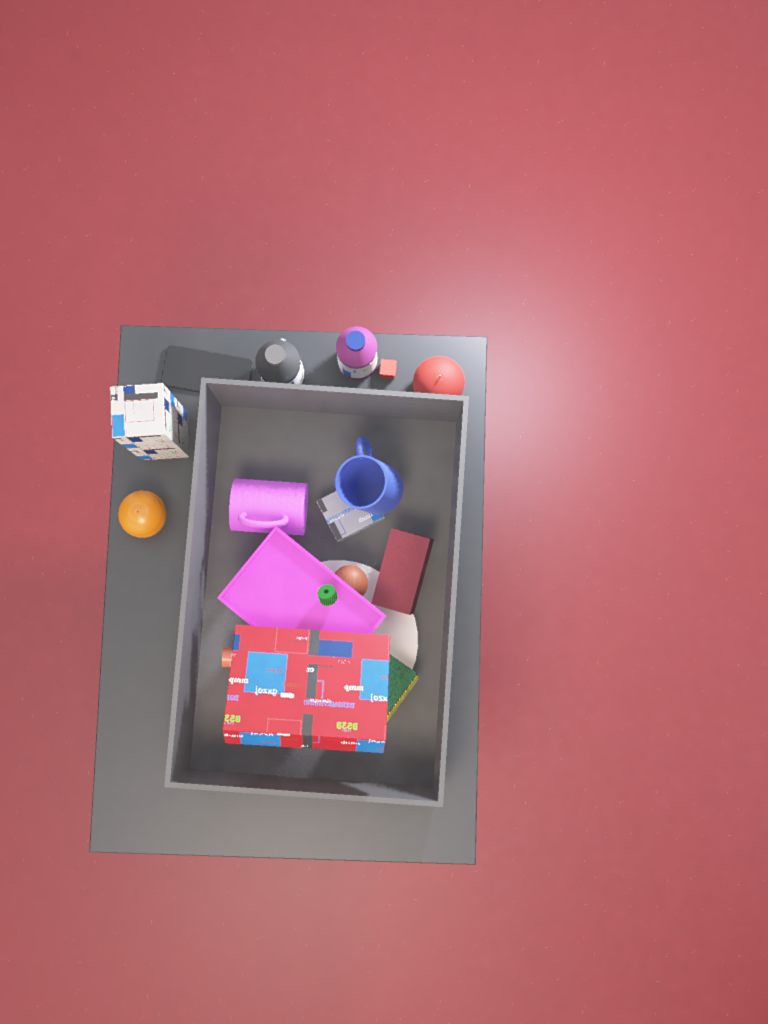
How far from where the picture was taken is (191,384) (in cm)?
184.9

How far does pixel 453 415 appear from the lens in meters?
1.795

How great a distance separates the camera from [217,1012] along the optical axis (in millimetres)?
2353

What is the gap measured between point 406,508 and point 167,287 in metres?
1.003

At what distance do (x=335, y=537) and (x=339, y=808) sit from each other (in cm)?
42.7

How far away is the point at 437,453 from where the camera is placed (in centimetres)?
184.2

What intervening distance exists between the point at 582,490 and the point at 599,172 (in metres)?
0.729

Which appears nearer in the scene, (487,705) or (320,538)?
(320,538)

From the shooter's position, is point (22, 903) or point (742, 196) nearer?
point (22, 903)

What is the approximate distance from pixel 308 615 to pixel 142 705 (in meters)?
0.326

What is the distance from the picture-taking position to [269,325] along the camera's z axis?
2.519 meters

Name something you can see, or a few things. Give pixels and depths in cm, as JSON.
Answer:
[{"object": "cube", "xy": [388, 369], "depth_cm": 183.6}, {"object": "block", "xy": [402, 571], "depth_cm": 176.0}]

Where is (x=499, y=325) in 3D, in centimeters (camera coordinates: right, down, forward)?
(25.8, -41.6, 252.0)

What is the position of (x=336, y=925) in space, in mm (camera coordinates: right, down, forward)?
(-100, 869, 2373)

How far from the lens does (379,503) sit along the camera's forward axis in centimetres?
170.5

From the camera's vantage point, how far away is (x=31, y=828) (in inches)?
94.28

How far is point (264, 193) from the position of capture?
2554 mm
